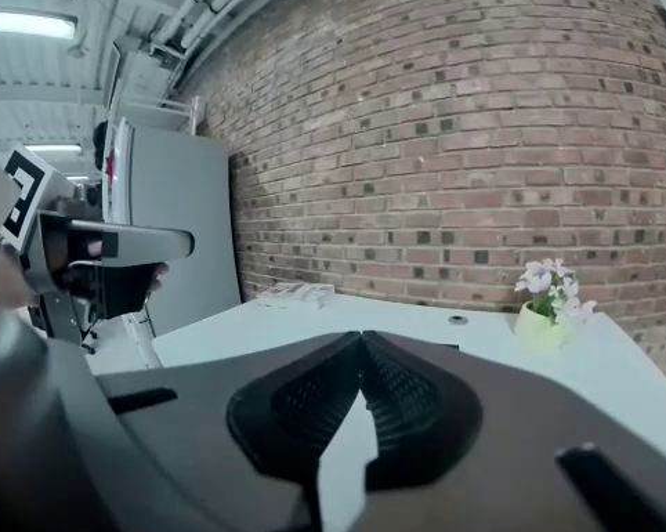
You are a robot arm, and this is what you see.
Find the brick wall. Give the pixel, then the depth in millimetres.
x=466, y=130, 449 millimetres
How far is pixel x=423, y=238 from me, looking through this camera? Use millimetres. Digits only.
616
